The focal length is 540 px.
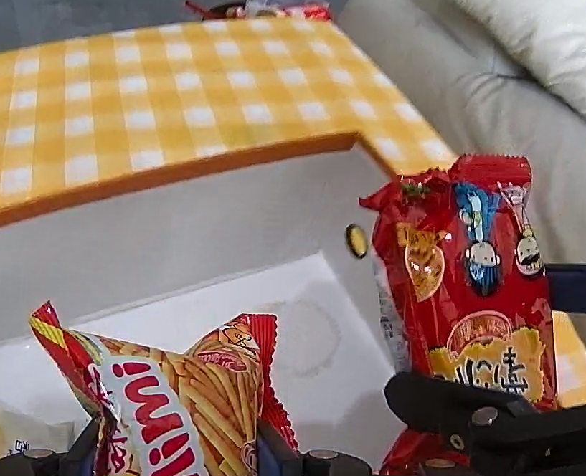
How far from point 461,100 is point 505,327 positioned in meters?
0.588

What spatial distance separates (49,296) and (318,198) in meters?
0.176

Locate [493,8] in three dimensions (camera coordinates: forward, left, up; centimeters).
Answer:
(65.2, -28.4, 31.5)

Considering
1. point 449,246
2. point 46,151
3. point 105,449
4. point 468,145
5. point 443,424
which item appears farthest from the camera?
point 468,145

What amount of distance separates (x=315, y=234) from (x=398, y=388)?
0.222 meters

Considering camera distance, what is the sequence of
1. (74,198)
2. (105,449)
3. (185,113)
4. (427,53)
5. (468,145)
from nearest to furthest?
(105,449), (74,198), (185,113), (468,145), (427,53)

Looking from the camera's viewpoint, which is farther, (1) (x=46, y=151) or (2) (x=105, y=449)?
(1) (x=46, y=151)

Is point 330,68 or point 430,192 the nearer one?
point 430,192

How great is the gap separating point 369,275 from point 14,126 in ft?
1.106

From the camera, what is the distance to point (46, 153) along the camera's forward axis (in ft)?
1.361

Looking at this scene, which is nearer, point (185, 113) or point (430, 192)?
point (430, 192)

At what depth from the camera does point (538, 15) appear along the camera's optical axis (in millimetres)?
627

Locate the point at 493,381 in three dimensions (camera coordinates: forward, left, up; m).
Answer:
(0.165, -0.068, -0.045)

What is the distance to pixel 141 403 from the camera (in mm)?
108

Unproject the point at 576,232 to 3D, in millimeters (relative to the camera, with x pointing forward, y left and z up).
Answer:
(556, -329, 16)

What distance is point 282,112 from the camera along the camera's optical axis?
0.506 m

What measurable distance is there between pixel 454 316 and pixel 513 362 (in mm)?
30

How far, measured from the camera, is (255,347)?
0.482 ft

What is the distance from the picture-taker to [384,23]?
0.813 m

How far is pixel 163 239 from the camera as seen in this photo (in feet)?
0.988

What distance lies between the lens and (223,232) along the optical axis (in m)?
0.324

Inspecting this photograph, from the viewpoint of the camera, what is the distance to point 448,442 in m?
0.140

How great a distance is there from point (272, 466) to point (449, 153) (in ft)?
1.525
